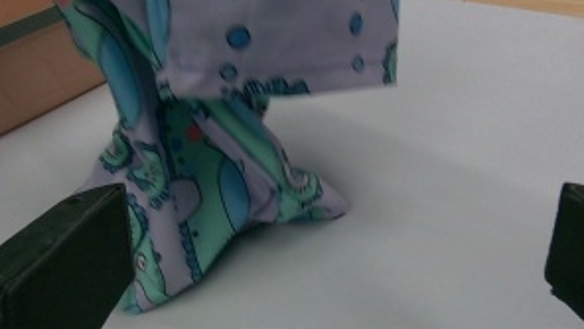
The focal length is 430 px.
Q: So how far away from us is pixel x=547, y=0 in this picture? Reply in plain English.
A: From the lens, pixel x=547, y=0 is about 417mm away.
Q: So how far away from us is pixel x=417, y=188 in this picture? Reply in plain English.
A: From the lens, pixel x=417, y=188 is about 243mm away.
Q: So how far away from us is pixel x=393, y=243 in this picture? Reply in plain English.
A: From the lens, pixel x=393, y=243 is about 217mm away.
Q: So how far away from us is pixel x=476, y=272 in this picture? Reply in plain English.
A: From the lens, pixel x=476, y=272 is about 195mm away.
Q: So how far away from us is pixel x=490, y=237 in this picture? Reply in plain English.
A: From the lens, pixel x=490, y=237 is about 207mm away.
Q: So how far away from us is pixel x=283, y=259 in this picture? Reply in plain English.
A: From the lens, pixel x=283, y=259 is about 224mm away.
